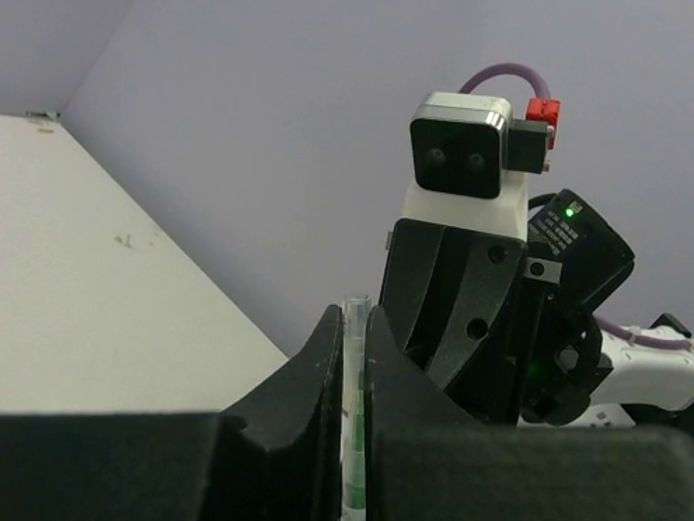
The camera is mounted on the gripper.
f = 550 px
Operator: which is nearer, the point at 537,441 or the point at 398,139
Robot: point at 537,441
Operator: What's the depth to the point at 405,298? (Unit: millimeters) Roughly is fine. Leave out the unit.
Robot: 223
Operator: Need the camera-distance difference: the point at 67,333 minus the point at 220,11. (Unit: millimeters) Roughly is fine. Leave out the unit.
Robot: -251
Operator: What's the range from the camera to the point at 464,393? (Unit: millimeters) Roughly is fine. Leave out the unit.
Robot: 226
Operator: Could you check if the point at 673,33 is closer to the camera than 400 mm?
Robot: No
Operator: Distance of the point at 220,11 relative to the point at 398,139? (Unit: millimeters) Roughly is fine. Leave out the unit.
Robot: 332
